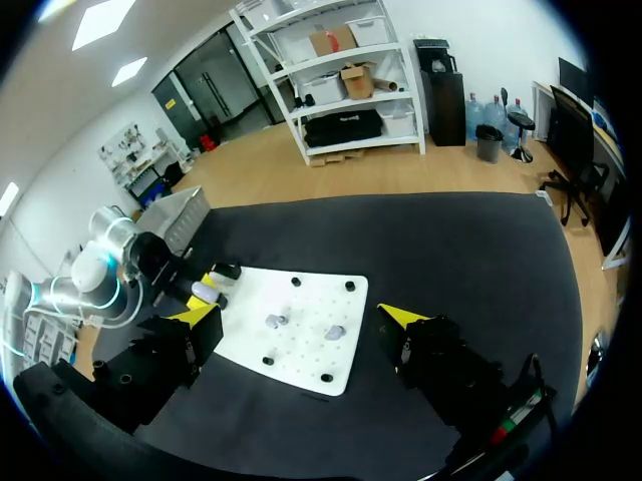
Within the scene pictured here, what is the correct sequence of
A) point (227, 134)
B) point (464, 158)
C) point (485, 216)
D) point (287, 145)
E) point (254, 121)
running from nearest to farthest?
1. point (485, 216)
2. point (464, 158)
3. point (287, 145)
4. point (254, 121)
5. point (227, 134)

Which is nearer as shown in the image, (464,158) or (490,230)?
(490,230)

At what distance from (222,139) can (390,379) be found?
15.499 ft

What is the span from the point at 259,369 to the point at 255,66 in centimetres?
384.7

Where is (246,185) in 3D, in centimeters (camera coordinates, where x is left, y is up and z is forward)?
(67.8, 53.7, 225.8)

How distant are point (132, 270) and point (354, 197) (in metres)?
0.423

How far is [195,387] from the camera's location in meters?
0.241

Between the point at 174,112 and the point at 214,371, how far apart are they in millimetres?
4875

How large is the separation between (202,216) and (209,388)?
0.459 m

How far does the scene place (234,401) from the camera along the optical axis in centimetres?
21.4

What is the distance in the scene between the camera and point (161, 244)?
0.298 m

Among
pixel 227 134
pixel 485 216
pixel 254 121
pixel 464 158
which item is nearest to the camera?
pixel 485 216

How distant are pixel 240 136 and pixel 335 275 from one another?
433.5 cm

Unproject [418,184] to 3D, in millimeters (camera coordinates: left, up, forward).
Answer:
(-807, 357, 1363)

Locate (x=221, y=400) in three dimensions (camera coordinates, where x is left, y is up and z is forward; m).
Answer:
(0.125, -0.242, 0.219)

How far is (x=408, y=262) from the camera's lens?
268 millimetres

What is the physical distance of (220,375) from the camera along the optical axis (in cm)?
24.8

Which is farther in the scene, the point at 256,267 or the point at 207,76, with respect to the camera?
the point at 207,76

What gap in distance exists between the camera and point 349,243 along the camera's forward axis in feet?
1.080

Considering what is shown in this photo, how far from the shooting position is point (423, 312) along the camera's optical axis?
21.6 cm

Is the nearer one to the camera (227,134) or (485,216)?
(485,216)

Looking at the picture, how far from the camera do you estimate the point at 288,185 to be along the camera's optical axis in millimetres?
1941

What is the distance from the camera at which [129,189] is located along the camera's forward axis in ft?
8.899
